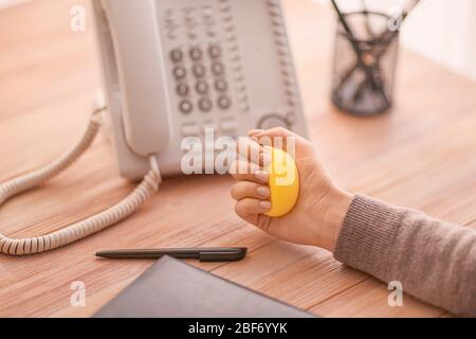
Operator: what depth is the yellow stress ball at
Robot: about 101.4 centimeters
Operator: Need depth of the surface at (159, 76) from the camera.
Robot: about 107.4 centimeters
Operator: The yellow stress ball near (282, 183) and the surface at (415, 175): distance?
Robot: about 17.4 centimeters
